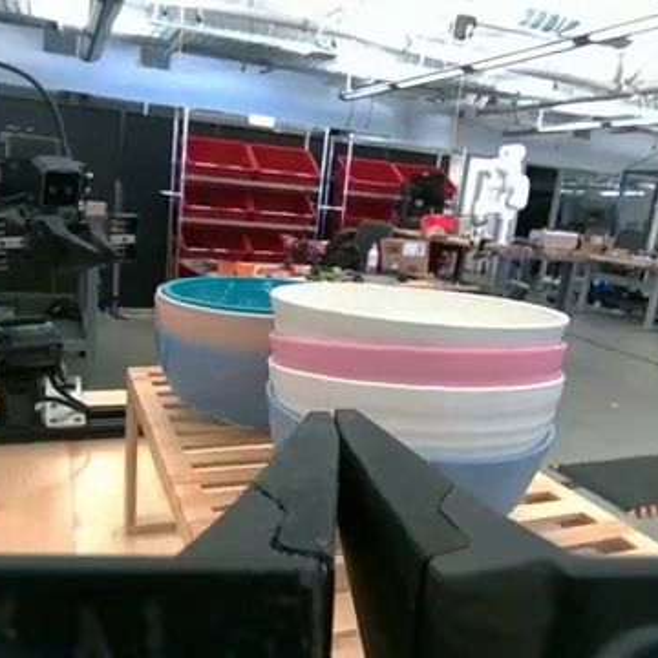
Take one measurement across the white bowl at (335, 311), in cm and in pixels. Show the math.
True size ≈ 13.0 cm
Edge pixels: (275, 307), (565, 325)
Apparent size = √((565 − 275)² + (325 − 307)²) = 291 px
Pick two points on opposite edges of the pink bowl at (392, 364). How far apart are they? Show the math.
True size ≈ 13.1 cm
Edge pixels: (272, 357), (561, 366)
Apparent size = √((561 − 272)² + (366 − 357)²) = 289 px
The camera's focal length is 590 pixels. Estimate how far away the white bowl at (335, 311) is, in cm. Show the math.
Distance = focal length × true size / apparent size = 590 × 13.0 / 291 = 26.4 cm
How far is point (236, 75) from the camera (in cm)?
554.1
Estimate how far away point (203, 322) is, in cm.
39.3
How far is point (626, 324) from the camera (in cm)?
636.4
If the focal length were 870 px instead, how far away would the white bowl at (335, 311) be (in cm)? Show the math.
Distance = focal length × true size / apparent size = 870 × 13.0 / 291 = 38.9 cm
